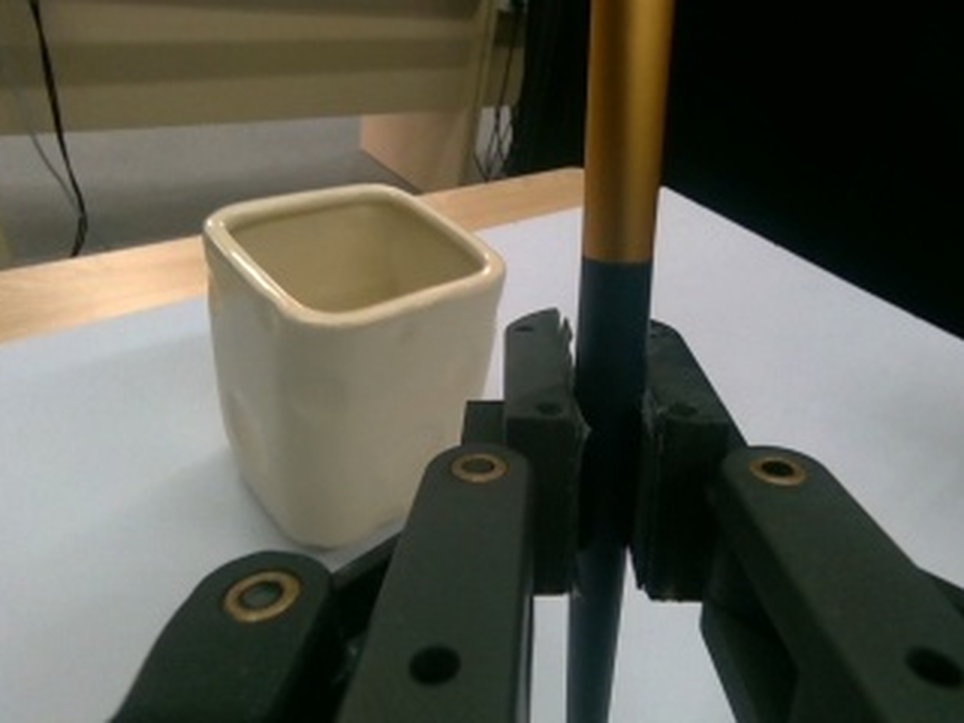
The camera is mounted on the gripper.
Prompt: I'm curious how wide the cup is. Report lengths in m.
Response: 0.099

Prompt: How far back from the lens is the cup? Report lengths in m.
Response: 0.267

